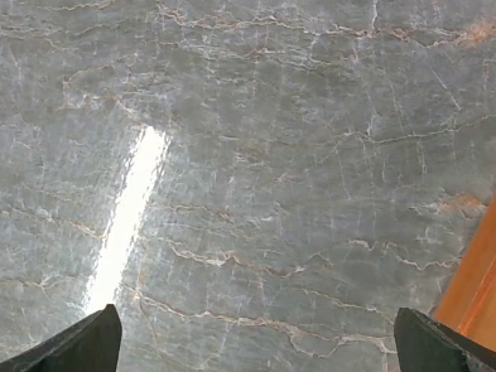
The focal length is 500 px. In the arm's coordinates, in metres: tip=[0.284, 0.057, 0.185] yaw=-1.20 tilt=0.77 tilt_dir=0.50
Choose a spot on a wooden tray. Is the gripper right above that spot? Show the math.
Wooden tray: at (492, 283)
Going straight down, the gripper lands at: (291, 258)
Error right in the picture: about 0.110 m
Error up in the picture: about -0.006 m
Picture right, in the arm's axes = (cos(yaw), sin(yaw)) = (cos(-1.20), sin(-1.20)) = (0.362, -0.932)
Picture up, in the arm's axes = (-sin(yaw), cos(yaw)) = (0.932, 0.362)
Move = error right * picture right + error up * picture up = 0.110 * (0.362, -0.932) + (-0.006) * (0.932, 0.362) = (0.034, -0.105) m
New position = tip + move = (0.284, 0.057) + (0.034, -0.105) = (0.318, -0.048) m
Length of the move = sqrt(0.034^2 + (-0.105)^2) = 0.110 m
Lined up (within 0.02 m)? 0.110 >= 0.02, so no
